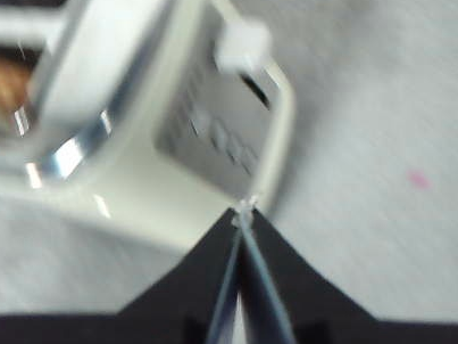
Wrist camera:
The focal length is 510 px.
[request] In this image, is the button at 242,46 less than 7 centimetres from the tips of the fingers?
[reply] no
